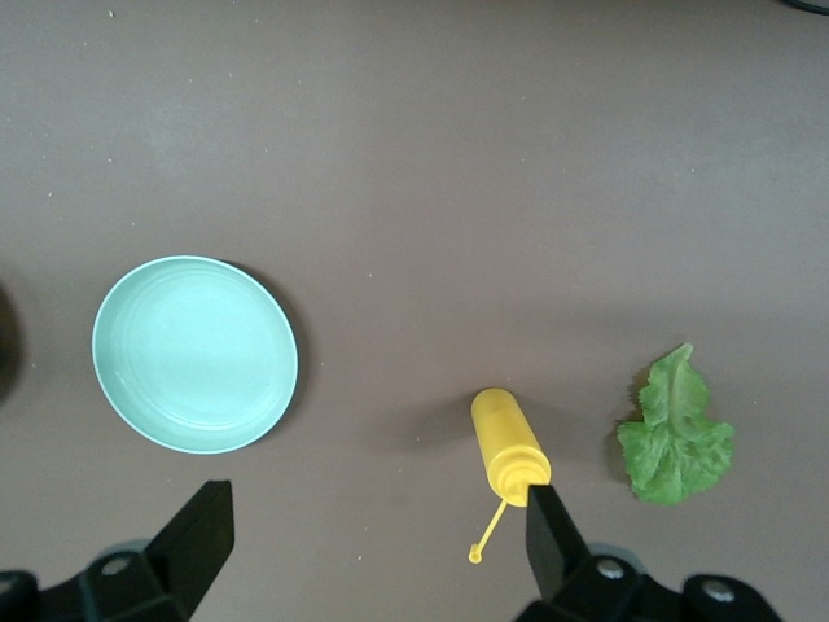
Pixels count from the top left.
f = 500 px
Measure the sideways offset of the yellow squeeze bottle seen at column 516, row 465 from the jaws. I need it in cm. A rough figure will do. 9 cm to the right, approximately.
find the forward offset of the yellow squeeze bottle seen at column 516, row 465 from the fingertips along the tool axis
I need it in cm. A rough figure will do. Estimated 20 cm.
Please estimate the fingertips' distance from the mint-green plate seen at column 194, row 346. I need it in cm. A rough figure will do. 40 cm.
